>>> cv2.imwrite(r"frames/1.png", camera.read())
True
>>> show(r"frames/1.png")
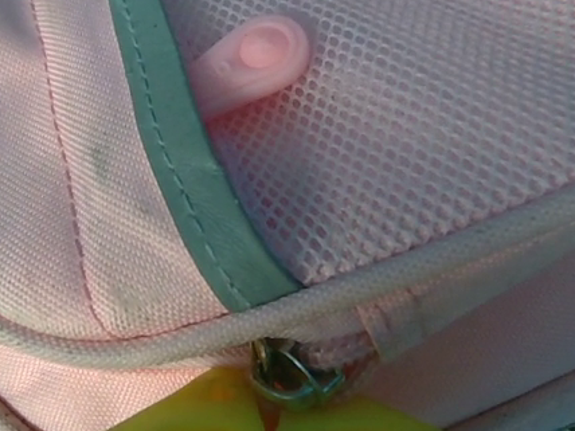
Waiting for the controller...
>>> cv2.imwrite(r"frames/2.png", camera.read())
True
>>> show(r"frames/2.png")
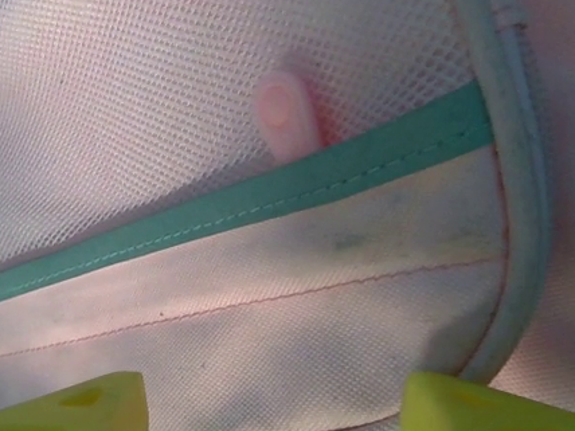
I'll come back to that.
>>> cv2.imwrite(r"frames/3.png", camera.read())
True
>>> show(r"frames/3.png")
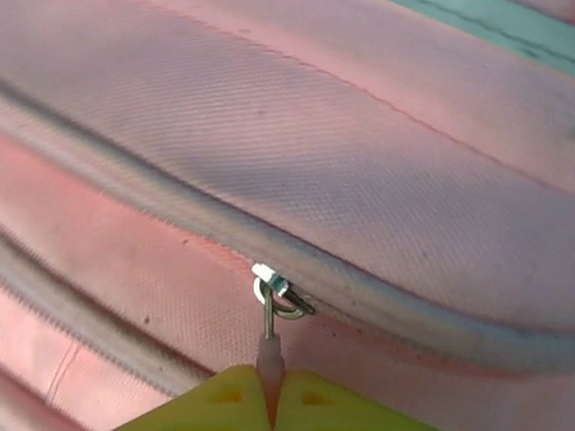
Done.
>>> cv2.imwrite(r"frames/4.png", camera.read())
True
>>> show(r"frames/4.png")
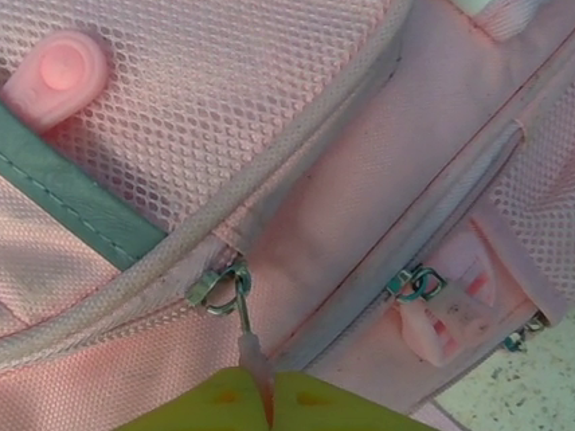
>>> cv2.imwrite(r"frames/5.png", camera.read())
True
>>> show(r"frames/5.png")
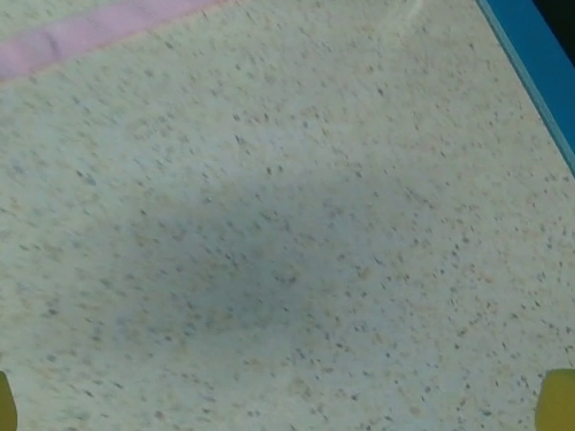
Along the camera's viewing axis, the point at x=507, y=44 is 15.6 inches out.
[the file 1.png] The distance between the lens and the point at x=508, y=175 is 2.8 inches.
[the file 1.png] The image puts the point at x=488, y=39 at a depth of 3.2 inches.
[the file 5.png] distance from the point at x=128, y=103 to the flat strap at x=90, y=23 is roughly 2.5 inches
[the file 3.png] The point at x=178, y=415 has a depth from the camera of 2.9 inches.
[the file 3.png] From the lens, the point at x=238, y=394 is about 3.2 inches away.
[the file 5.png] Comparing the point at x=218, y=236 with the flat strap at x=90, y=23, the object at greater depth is the flat strap at x=90, y=23.
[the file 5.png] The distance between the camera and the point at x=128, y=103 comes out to 11.4 inches.
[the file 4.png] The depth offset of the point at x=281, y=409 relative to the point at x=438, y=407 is -6.1 inches.
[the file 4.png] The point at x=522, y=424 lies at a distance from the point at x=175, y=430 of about 8.3 inches.
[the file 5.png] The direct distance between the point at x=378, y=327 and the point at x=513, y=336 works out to 2.9 inches.
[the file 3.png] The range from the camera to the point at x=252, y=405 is 3.0 inches.
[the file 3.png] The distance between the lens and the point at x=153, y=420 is 2.8 inches.
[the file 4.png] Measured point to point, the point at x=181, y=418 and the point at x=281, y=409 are 0.6 inches apart.
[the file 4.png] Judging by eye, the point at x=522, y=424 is 9.2 inches from the camera.
